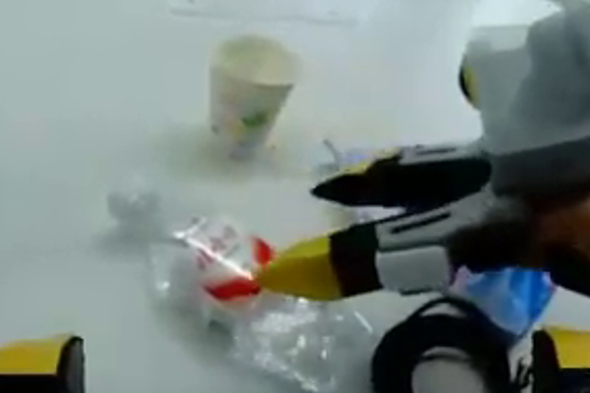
Does the width of the paper cup at pixel x=256, y=74 exceed 2.6 centimeters? True or false?
Answer: True
What's your best estimate of how long the paper cup at pixel x=256, y=74 is? (in cm) Just the number.
Answer: 9.2
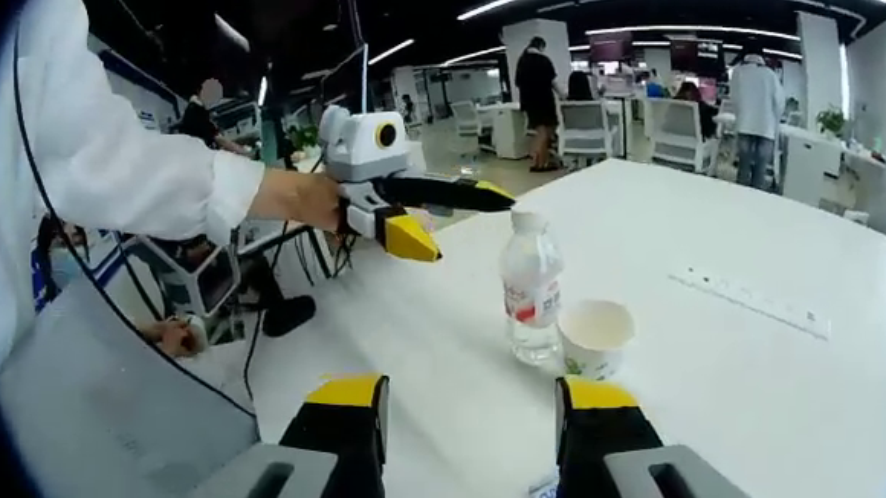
Does the width of the bottle at pixel x=530, y=255 exceed 2 centimeters? True or false?
Answer: True
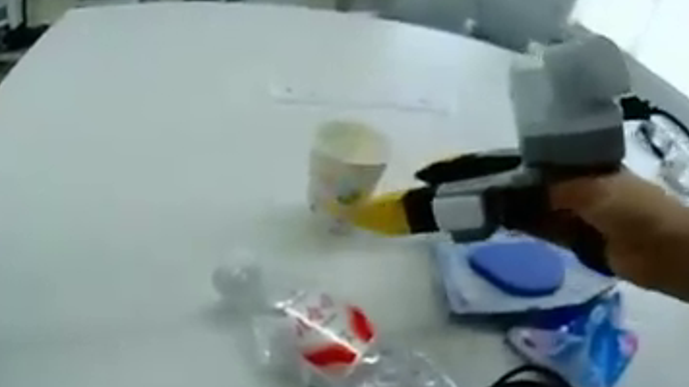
Does the width of the cup at pixel x=349, y=155 exceed 4 centimeters? True or false?
Answer: True
